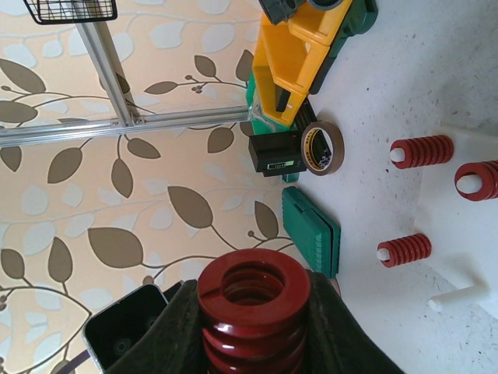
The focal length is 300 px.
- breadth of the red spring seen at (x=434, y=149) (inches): 1.1
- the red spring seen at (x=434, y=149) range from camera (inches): 11.5
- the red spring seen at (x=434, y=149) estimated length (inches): 2.4
